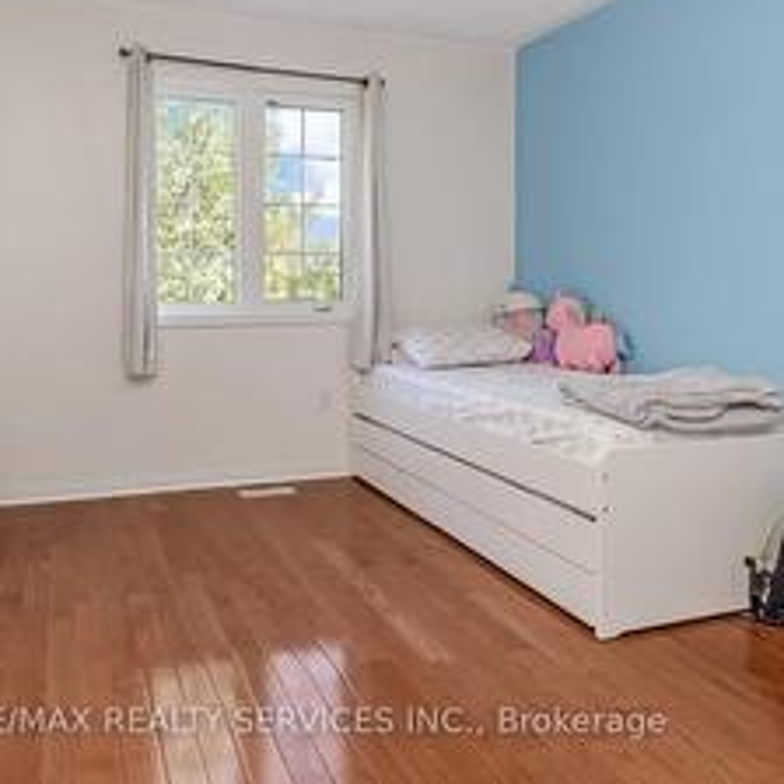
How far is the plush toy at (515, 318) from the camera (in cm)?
408.2
